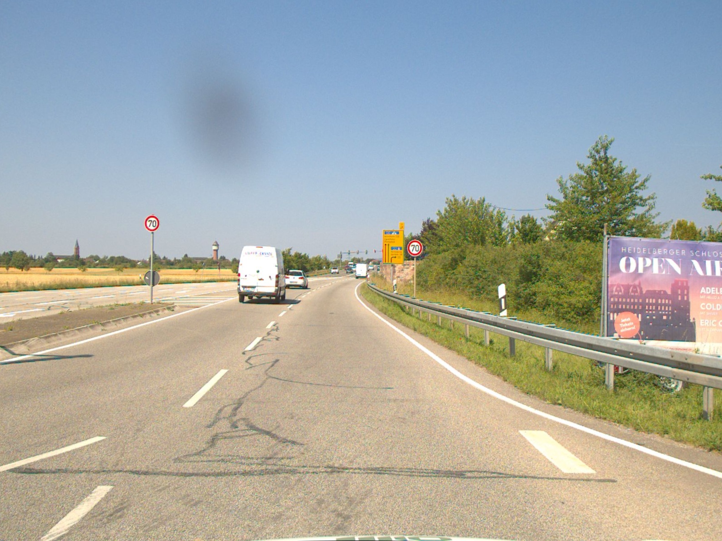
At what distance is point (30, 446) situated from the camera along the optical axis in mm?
6278

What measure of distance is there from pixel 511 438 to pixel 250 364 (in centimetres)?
594

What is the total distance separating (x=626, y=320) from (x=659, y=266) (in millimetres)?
966

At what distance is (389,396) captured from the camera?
9.09 meters

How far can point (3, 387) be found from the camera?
922cm

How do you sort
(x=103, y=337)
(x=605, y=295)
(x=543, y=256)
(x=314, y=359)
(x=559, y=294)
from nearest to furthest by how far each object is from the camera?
1. (x=605, y=295)
2. (x=314, y=359)
3. (x=103, y=337)
4. (x=559, y=294)
5. (x=543, y=256)

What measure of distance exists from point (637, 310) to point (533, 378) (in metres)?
2.14

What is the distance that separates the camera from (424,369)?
38.5 ft

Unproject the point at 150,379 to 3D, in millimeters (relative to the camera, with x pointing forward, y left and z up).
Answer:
(10179, 2939, -1459)

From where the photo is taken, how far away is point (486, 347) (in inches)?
561

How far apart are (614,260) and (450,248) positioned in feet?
122

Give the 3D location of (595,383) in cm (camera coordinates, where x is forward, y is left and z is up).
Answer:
(1026, -329, -152)

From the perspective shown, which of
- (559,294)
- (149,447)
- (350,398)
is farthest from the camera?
(559,294)

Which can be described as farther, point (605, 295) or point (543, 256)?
point (543, 256)

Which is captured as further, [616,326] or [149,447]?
[616,326]

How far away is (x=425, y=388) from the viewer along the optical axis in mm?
9877

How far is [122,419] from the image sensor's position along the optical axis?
24.5ft

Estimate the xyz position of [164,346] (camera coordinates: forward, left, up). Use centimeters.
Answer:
(1457, 393, -145)

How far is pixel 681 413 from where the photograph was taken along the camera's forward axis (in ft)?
27.3

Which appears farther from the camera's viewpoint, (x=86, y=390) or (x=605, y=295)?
(x=605, y=295)

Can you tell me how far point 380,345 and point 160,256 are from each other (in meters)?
14.6

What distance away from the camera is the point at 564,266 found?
26.2 m

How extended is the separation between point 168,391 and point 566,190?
81.1 feet
